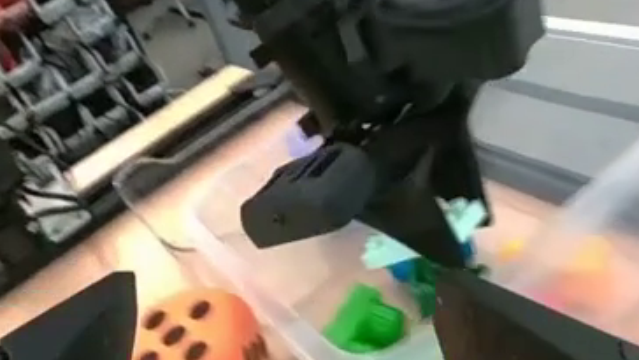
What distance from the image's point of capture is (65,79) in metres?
2.053

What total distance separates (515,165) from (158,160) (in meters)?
0.389

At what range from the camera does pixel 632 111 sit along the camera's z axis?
364 millimetres

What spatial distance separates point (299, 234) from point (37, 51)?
2105mm

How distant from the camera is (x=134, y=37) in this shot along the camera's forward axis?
2.198 metres

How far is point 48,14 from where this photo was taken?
1.940m

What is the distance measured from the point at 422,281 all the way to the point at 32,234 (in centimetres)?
42.1

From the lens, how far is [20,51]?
195.4cm

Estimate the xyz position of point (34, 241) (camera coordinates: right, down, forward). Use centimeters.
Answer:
(-31.0, 6.7, 57.4)

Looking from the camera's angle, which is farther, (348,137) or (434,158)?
(434,158)

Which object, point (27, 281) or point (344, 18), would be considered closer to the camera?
point (344, 18)

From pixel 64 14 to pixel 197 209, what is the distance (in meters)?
1.970

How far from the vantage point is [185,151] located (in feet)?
2.170

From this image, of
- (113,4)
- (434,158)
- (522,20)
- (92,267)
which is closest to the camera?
(522,20)

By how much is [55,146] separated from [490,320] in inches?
88.46

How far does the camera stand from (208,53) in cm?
320.5

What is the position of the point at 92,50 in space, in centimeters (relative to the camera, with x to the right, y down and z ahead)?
(-87.5, -50.4, 208.3)

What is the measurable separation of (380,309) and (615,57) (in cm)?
20.5

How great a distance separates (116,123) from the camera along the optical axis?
7.226 ft

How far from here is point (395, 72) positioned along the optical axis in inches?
9.88

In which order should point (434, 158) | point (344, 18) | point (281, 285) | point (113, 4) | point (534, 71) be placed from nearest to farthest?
point (344, 18) < point (434, 158) < point (534, 71) < point (281, 285) < point (113, 4)

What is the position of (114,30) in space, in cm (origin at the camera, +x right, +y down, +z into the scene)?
(-79.7, -58.5, 212.3)
